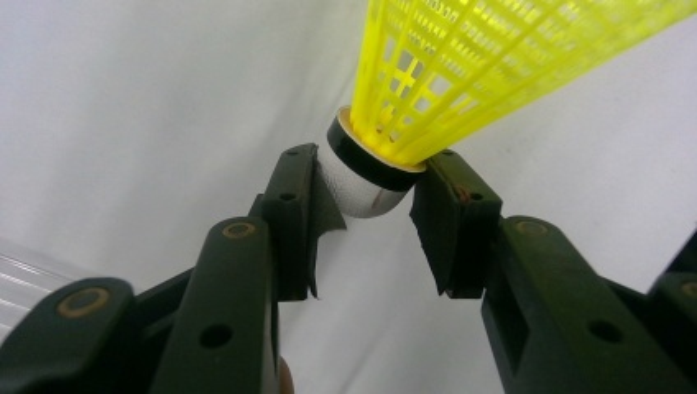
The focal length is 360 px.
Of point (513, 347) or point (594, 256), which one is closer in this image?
point (513, 347)

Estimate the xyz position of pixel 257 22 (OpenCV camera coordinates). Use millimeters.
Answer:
(-30, -58, 116)

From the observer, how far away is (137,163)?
0.407 feet

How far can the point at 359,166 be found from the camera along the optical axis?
0.299ft

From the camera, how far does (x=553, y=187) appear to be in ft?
0.47

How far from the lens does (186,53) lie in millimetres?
116

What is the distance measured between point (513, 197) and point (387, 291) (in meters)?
0.06

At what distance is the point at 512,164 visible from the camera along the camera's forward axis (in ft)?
0.46

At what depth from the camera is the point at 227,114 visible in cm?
12.3

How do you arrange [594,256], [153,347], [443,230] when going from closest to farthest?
[153,347], [443,230], [594,256]

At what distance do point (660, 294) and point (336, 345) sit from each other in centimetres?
12.0

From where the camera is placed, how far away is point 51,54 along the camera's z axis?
0.11 metres

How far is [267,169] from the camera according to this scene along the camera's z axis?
5.09 inches

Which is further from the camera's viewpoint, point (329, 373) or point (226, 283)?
point (329, 373)

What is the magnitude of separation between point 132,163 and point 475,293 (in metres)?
0.12

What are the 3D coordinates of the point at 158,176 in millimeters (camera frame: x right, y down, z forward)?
(-68, -8, 126)

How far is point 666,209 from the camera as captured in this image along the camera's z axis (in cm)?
15.2

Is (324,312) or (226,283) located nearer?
(226,283)

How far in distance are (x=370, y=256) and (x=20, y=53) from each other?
0.14 meters

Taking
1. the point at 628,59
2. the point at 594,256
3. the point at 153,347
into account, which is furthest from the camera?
the point at 594,256

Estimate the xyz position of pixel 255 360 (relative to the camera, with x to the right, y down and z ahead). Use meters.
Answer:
(-0.013, 0.022, 0.047)

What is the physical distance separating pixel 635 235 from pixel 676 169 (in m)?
0.03
